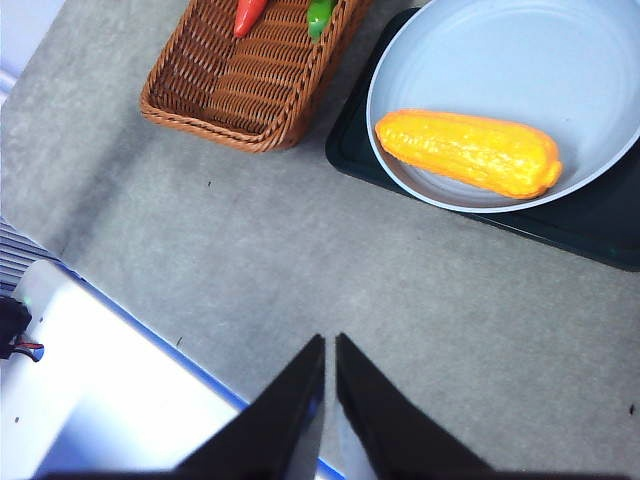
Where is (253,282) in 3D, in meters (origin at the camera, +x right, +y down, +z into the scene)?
(-0.066, 0.039, 0.397)

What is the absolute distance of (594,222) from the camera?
0.291 m

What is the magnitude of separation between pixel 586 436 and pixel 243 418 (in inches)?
10.21

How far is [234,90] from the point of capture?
47.3 centimetres

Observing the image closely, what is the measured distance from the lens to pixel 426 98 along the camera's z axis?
375 mm

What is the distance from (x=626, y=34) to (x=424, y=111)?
143 mm

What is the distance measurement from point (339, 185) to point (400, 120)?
81mm

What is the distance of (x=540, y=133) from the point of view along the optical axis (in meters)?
0.288

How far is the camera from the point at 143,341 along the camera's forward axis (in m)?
0.425

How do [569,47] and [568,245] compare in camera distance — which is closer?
[568,245]

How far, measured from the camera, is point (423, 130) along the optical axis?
1.057ft

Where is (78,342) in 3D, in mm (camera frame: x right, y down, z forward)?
(-253, 105, 460)

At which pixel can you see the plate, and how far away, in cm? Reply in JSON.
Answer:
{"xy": [520, 60], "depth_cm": 34.8}

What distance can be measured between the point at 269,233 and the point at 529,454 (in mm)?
258

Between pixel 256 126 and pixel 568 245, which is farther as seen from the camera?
pixel 256 126

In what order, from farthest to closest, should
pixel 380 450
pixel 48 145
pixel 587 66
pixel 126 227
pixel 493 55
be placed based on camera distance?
pixel 48 145 > pixel 126 227 > pixel 493 55 > pixel 587 66 > pixel 380 450

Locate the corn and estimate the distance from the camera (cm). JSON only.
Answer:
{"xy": [469, 152], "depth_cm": 30.1}

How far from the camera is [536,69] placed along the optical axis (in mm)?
340

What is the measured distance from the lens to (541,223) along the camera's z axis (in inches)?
11.99
